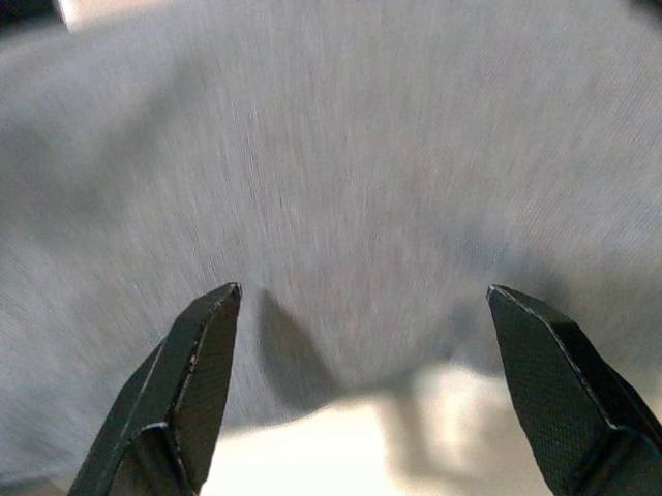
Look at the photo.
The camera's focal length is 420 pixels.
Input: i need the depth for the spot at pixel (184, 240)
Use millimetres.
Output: 132 millimetres
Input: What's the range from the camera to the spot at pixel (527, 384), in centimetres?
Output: 9 centimetres
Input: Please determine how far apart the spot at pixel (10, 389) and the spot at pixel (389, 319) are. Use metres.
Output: 0.12 metres
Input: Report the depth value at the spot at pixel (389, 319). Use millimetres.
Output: 132 millimetres
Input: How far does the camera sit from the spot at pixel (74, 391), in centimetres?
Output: 12 centimetres
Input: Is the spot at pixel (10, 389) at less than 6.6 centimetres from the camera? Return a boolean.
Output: False
